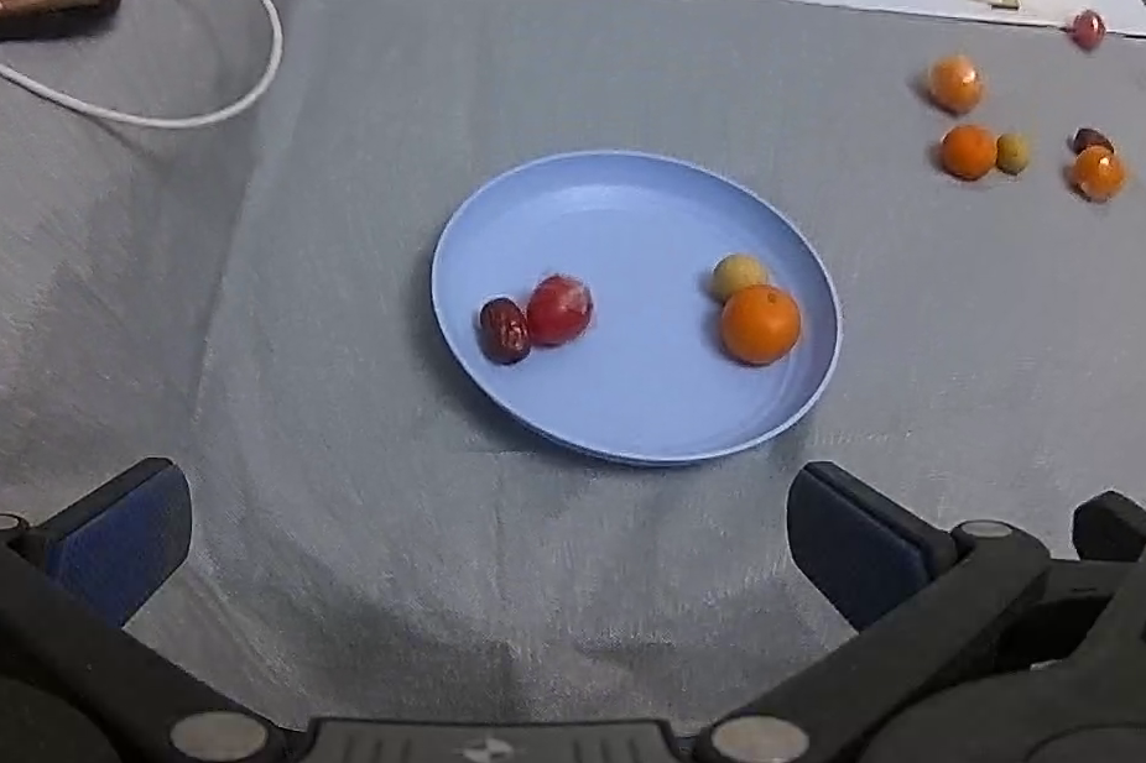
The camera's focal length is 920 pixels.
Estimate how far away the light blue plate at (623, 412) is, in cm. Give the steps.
Actual size ~ 19.9 cm
Edges: (435, 254), (835, 363)
Size in the image = sqrt((835 - 435)**2 + (363 - 254)**2) = 415 px
Distance from the camera = focal length * actual size / size in the image = 920 * 19.9 / 415 = 44.1 cm
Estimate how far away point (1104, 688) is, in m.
0.058
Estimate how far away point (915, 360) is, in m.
0.438
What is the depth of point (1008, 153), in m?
0.547
